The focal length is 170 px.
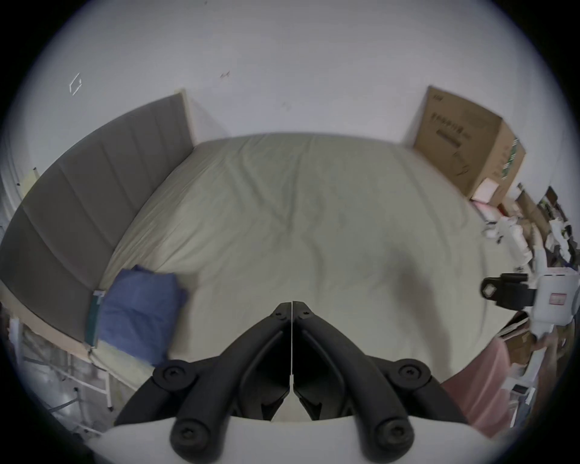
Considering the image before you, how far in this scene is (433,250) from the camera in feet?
1.19

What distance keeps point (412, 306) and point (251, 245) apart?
37.3 centimetres

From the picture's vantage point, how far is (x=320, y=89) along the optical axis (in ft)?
2.37

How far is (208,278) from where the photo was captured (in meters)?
0.32

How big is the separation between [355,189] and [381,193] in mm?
95

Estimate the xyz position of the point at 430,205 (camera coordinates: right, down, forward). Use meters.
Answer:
(0.511, -0.101, 0.489)

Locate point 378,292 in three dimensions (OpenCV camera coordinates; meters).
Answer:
(0.177, 0.120, 0.300)

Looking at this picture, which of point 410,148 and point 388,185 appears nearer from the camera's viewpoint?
point 388,185

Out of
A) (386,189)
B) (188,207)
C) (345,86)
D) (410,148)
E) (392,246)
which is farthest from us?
(410,148)

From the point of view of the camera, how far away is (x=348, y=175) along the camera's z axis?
1.895 feet

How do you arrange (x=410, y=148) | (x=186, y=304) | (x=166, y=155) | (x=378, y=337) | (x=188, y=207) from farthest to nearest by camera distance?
(x=410, y=148) → (x=166, y=155) → (x=188, y=207) → (x=186, y=304) → (x=378, y=337)

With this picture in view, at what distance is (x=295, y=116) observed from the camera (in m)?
0.85

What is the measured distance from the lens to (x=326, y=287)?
12.28 inches

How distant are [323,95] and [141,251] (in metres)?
1.09

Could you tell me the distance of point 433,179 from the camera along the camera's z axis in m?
0.63

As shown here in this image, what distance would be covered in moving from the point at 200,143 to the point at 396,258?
3.837 feet

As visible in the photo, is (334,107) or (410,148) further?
(410,148)

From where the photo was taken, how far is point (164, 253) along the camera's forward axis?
0.35 m

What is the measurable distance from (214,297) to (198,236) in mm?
174

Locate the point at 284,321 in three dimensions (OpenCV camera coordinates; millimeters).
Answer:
(-3, 47, 84)

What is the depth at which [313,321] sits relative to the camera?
0.08 m

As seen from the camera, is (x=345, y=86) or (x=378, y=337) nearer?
(x=378, y=337)

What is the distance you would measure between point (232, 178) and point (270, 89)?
0.62 metres
